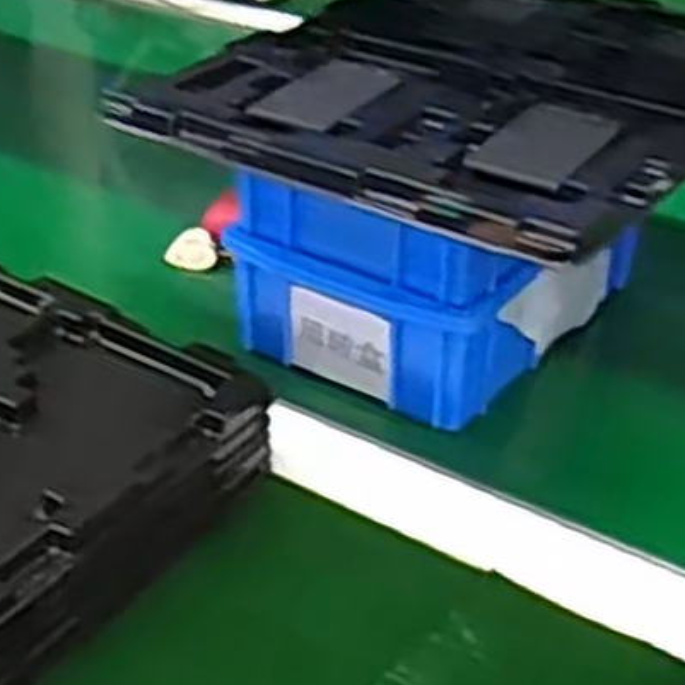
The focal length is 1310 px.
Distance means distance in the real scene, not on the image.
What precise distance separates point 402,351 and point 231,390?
3.53 inches

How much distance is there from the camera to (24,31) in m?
1.168

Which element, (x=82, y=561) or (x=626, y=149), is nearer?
(x=82, y=561)

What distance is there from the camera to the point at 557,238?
17.39 inches

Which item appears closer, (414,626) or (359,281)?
(414,626)

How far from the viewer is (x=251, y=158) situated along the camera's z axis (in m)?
0.498

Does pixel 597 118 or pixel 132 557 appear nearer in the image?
pixel 132 557

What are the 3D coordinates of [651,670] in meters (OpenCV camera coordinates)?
(0.104, 0.110, 0.449)

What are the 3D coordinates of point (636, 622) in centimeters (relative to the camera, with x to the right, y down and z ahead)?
(10.3, 9.9, 47.0)

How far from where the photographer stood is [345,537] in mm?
504

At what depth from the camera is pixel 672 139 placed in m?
0.521

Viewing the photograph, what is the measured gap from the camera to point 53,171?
4.005 feet

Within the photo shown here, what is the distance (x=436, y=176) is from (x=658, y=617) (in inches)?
6.94

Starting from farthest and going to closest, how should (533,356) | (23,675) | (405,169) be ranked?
1. (533,356)
2. (405,169)
3. (23,675)

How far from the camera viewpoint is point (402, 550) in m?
0.499

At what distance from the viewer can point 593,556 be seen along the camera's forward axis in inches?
20.04

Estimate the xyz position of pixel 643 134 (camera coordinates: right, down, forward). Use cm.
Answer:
(11.9, -8.3, 52.3)

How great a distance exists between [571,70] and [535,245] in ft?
0.542

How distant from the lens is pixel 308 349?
59.9cm

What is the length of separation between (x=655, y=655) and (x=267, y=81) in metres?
0.282

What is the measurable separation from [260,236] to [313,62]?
0.082m

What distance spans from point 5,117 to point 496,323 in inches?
31.34

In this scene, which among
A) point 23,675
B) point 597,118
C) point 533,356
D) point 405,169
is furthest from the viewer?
point 533,356
